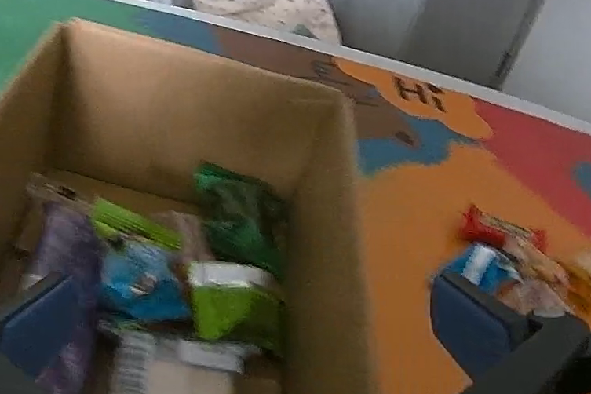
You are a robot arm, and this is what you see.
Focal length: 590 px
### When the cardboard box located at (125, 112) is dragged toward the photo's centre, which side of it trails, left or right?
left

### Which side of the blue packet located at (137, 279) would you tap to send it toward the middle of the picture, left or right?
left

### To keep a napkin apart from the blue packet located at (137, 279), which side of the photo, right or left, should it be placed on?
right

